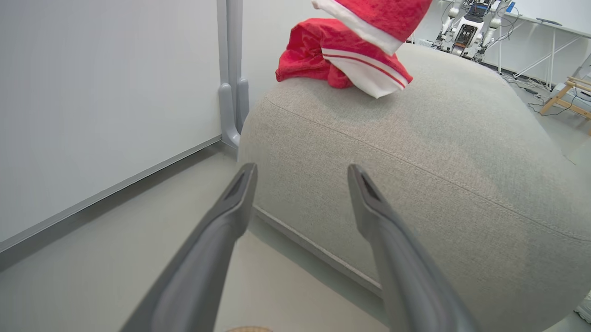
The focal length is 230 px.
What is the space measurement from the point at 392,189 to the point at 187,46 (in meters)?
0.52

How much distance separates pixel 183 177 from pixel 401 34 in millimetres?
634

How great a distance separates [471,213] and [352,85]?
0.858ft

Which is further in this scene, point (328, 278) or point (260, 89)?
point (260, 89)

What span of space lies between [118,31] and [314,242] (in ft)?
1.71

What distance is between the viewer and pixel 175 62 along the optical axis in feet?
1.62

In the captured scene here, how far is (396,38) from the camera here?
0.27 meters

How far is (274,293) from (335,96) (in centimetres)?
40.2

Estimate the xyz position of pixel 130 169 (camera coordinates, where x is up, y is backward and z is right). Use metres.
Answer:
(-0.028, -0.515, -0.391)

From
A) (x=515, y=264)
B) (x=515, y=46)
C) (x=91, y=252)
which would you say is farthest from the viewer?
(x=515, y=46)

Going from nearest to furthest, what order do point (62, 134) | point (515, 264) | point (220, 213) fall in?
point (220, 213), point (515, 264), point (62, 134)

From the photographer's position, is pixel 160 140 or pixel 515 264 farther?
pixel 160 140

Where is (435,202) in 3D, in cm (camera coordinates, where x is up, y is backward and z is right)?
(-5.7, -28.3, 17.7)

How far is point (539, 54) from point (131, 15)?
3.43 metres

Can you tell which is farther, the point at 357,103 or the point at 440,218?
the point at 357,103

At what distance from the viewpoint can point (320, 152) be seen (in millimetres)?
338

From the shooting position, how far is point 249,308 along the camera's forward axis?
421mm

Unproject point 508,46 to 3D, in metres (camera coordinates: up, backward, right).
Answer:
(1.151, -2.204, 2.187)

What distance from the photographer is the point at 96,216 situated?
1.673 feet

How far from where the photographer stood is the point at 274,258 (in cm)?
50.7

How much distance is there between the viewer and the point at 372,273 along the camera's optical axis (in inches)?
14.63

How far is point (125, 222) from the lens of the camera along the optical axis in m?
0.51

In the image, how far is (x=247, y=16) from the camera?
0.60 meters
